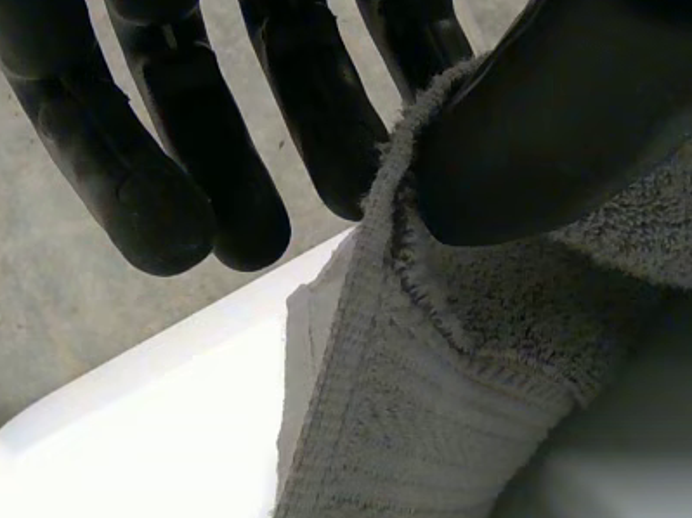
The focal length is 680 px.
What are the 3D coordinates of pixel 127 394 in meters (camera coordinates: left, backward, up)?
(0.163, -0.508, -0.101)

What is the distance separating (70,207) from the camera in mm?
607

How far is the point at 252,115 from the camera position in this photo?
2.046 feet

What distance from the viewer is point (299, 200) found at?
0.643 metres

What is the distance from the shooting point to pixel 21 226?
0.602 metres

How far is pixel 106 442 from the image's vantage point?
438 mm

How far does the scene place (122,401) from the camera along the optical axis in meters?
0.502

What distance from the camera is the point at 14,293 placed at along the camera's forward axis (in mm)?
611

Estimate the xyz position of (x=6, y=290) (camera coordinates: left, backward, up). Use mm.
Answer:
(302, -609, -28)

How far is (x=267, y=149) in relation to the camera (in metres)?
0.631

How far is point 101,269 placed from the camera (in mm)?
621

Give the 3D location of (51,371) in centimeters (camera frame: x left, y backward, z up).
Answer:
(27.1, -62.6, -10.4)
